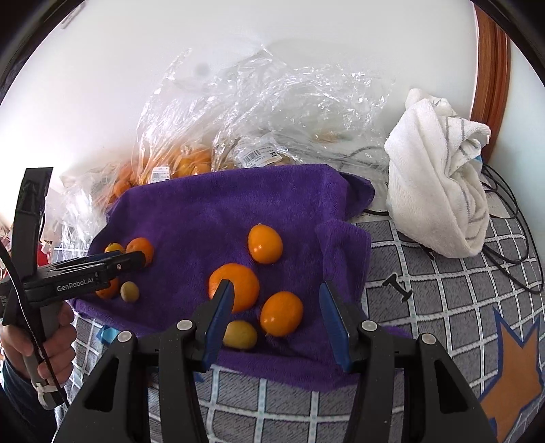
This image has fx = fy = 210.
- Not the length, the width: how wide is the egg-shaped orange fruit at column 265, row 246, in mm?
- approx. 31 millimeters
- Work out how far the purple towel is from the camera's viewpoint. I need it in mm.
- approx. 254 millimeters
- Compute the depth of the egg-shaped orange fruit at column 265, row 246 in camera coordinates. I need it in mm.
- approx. 188 millimeters
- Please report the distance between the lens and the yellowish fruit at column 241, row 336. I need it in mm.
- approx. 145 millimeters
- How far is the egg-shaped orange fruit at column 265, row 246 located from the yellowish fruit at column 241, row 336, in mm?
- approx. 81 millimeters
